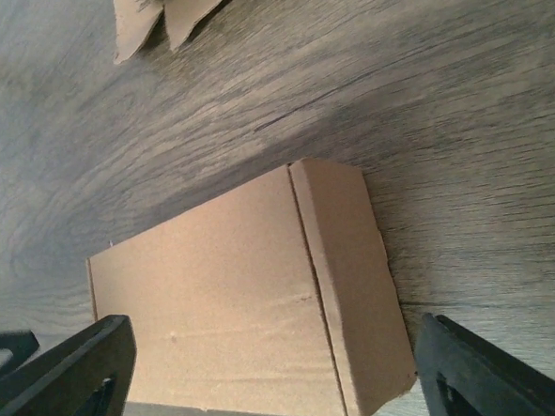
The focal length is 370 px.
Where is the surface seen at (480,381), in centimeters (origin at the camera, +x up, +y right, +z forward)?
(-3.2, 3.7, 6.8)

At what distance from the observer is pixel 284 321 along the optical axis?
0.443 feet

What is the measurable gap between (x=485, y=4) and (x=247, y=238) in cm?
12.8

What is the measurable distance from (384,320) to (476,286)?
0.037 meters

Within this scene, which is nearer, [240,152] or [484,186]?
[484,186]

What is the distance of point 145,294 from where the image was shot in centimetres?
19.4

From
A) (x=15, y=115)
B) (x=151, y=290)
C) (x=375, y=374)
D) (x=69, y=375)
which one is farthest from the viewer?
(x=15, y=115)

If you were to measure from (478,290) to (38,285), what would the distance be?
18.67 inches

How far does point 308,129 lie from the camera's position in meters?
0.190

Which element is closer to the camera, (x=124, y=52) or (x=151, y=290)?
(x=151, y=290)

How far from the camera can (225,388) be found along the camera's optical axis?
155 millimetres

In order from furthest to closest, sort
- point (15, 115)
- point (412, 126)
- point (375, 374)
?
point (15, 115) → point (412, 126) → point (375, 374)

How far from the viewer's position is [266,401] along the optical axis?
0.463ft

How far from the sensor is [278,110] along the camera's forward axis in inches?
7.93

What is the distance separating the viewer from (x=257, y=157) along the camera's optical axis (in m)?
0.211

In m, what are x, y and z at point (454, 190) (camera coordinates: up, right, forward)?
(0.007, 0.070, 0.146)

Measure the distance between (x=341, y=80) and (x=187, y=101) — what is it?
12.0 cm

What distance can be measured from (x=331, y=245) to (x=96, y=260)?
169 millimetres

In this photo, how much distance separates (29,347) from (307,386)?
206 millimetres

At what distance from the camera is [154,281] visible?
0.617ft

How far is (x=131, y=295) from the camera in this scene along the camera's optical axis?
0.203 metres

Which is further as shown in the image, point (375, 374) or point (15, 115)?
point (15, 115)

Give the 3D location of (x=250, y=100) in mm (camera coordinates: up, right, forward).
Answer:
(64, -16, 215)
